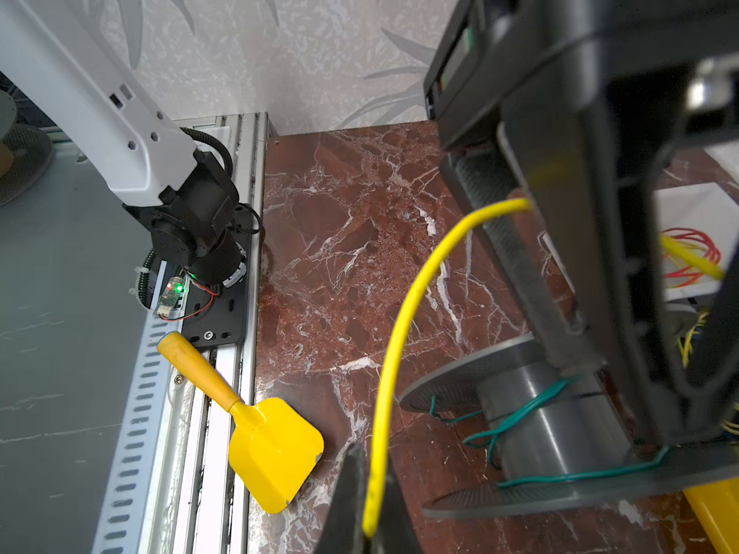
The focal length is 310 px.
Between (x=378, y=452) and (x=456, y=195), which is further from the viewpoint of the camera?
(x=456, y=195)

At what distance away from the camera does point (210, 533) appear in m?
0.270

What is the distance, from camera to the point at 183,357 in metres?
0.317

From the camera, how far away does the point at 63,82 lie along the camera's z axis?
18.7cm

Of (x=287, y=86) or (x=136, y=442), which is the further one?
(x=287, y=86)

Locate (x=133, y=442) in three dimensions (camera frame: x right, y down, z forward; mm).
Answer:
(-235, 154, 303)

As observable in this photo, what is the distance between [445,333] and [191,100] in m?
0.560

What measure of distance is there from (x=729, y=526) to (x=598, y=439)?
7.55 inches

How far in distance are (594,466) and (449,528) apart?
15.6cm

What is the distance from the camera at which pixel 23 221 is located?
1.456 feet

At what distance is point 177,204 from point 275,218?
0.630 ft

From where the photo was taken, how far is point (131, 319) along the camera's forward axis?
0.368m

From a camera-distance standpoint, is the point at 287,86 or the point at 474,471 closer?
the point at 474,471

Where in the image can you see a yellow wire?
(379, 432)

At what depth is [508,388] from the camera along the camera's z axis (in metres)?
0.202

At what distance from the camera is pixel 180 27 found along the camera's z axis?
458mm

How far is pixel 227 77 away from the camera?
52.0 centimetres

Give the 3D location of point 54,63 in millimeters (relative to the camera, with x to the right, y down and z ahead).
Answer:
(-187, -119, 181)
